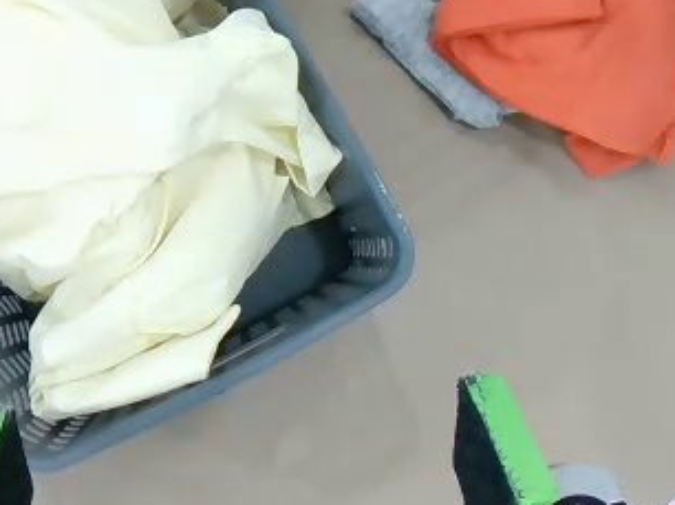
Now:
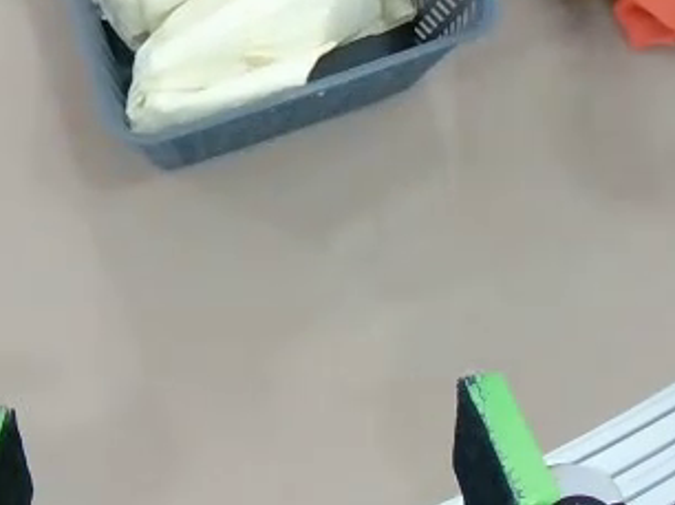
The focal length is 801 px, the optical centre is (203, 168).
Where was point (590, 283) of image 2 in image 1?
[554, 443]
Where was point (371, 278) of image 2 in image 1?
[321, 482]
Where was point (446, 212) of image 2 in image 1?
[393, 403]
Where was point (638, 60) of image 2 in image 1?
[596, 188]
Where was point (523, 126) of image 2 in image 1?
[470, 294]
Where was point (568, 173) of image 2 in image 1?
[523, 335]
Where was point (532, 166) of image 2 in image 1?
[483, 336]
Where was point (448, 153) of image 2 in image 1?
[390, 340]
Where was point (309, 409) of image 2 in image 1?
out of view
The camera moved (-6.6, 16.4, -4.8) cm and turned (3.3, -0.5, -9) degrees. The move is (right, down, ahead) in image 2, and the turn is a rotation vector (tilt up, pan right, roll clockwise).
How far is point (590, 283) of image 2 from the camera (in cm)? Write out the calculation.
In image 1: (554, 443)
Lens distortion: too large to triangulate
Depth by eye ≈ 50.8 cm
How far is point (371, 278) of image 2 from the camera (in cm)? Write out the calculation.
In image 1: (321, 482)
Lens distortion: too large to triangulate
Depth by eye ≈ 51.4 cm
